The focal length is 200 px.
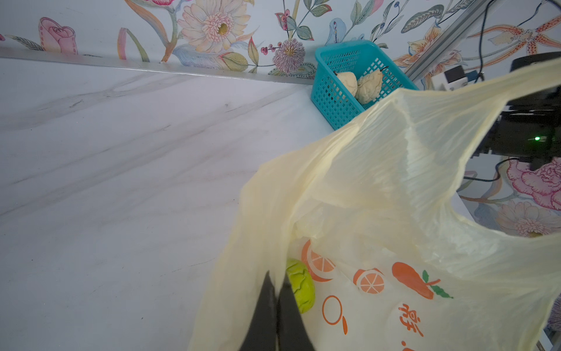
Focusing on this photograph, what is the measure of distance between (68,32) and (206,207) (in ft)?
1.193

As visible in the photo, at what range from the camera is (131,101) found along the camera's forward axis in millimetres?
331

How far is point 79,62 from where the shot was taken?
0.330 m

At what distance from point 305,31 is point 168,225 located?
479mm

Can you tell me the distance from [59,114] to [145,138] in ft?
0.380

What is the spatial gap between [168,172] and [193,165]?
1.49 inches

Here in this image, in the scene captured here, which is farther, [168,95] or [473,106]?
[168,95]

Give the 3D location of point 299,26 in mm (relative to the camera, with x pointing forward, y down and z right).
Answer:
(446, -320, 43)

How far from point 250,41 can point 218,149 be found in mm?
254

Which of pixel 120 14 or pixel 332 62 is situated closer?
pixel 120 14

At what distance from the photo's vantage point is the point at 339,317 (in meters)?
0.280

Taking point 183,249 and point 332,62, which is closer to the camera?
point 183,249

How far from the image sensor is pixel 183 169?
31.4 cm

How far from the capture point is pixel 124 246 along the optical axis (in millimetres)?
249

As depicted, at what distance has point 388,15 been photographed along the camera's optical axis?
0.497 metres

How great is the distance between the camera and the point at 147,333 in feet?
0.739

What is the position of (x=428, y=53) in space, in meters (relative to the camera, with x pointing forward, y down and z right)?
(0.627, -0.365, 0.470)

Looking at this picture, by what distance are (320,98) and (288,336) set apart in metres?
0.475

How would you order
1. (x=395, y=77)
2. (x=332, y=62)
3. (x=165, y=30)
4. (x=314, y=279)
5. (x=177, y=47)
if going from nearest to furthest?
(x=314, y=279) < (x=165, y=30) < (x=177, y=47) < (x=332, y=62) < (x=395, y=77)

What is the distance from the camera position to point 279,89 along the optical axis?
0.475 meters

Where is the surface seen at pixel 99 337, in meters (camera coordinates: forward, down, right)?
(0.211, 0.162, -0.194)

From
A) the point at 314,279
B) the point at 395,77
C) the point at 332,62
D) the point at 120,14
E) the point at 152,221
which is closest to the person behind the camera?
the point at 152,221

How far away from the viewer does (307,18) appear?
0.437 metres
